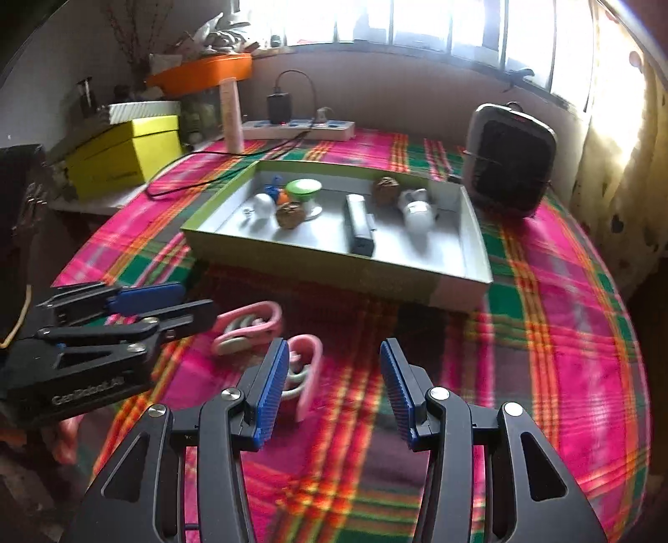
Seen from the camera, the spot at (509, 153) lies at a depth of 21.8 centimeters.
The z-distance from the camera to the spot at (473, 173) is 26.0 centimeters.
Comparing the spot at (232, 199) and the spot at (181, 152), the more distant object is the spot at (181, 152).
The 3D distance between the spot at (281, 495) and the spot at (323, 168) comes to 29.3 centimeters.
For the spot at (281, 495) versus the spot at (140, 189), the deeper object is the spot at (140, 189).
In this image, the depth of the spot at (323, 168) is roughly 26.8 centimeters.
